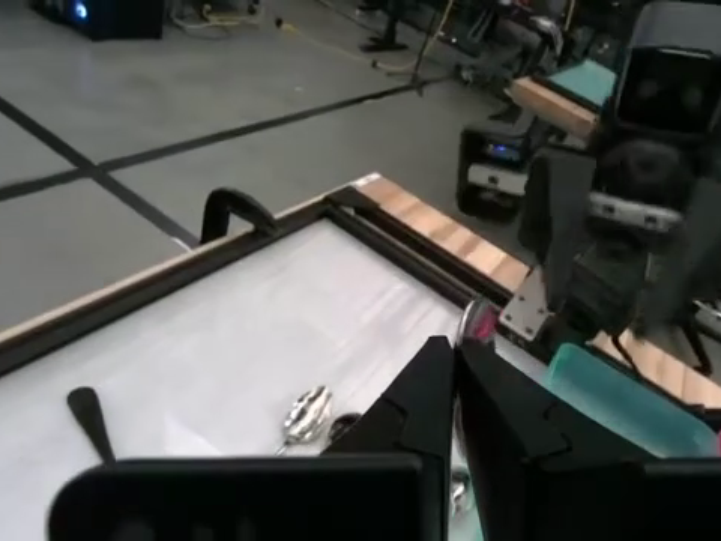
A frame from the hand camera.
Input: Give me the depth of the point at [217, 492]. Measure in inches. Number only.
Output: 1.4
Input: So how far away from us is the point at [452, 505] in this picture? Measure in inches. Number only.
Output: 16.2
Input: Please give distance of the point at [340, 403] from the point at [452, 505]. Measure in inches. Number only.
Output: 5.3
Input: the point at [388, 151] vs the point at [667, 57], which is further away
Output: point at [388, 151]
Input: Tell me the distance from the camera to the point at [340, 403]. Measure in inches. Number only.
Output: 18.2
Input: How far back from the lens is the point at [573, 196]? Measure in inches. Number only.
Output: 8.7
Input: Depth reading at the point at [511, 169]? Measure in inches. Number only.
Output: 10.1
